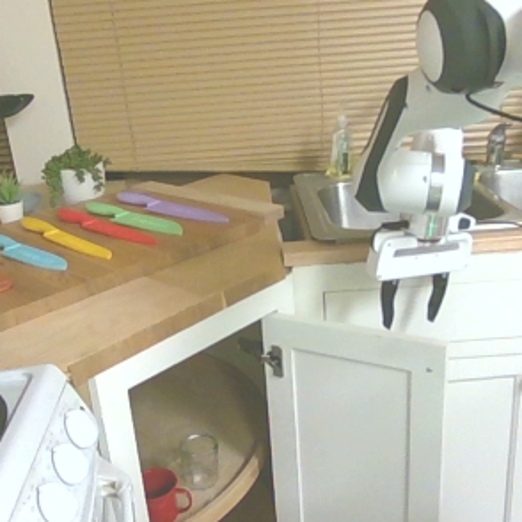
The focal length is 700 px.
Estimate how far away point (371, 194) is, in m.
1.04
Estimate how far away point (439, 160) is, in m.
1.04
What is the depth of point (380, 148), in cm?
97.2
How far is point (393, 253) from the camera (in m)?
1.16
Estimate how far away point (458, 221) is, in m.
1.17
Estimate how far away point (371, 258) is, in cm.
116.5
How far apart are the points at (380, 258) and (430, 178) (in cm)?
17.6
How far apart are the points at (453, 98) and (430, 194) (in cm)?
21.4
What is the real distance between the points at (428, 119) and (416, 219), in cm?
28.0
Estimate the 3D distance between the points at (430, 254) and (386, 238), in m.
0.10
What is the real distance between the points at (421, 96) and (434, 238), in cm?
35.0
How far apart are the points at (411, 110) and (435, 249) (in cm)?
36.2
